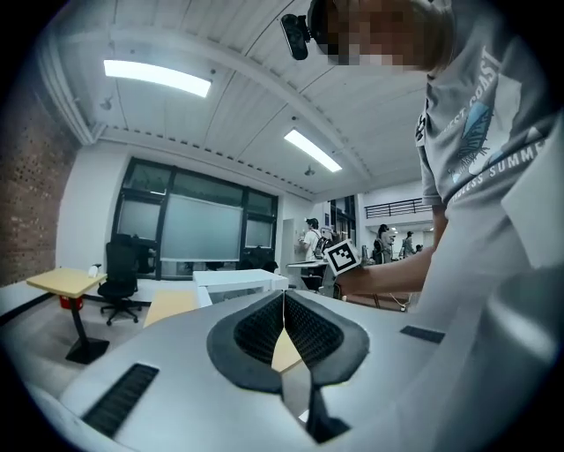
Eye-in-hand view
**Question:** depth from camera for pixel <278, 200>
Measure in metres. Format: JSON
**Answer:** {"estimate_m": 3.84}

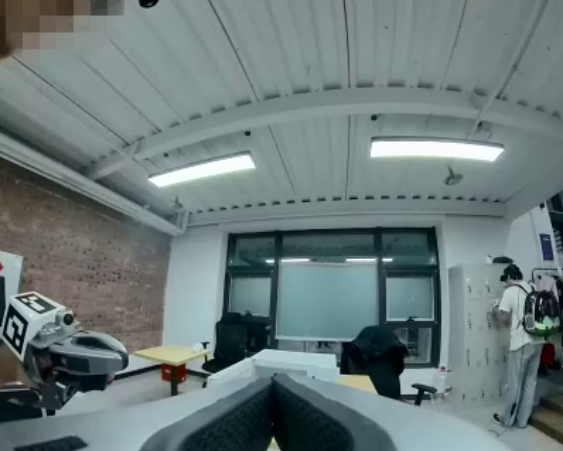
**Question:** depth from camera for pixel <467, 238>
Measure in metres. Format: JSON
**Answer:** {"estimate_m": 2.79}

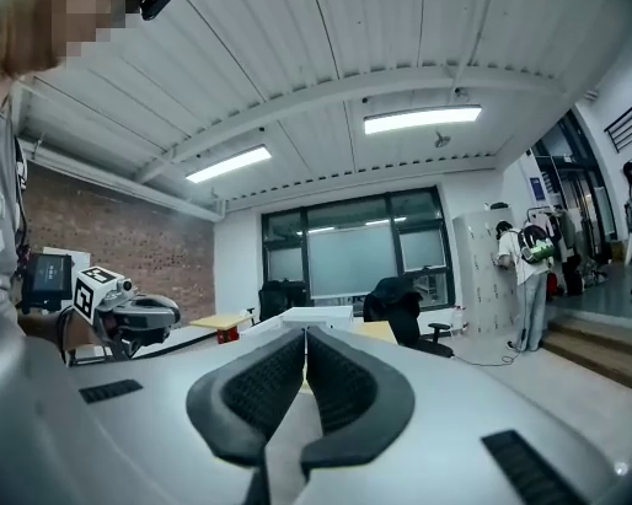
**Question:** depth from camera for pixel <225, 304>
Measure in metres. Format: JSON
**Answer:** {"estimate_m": 3.77}

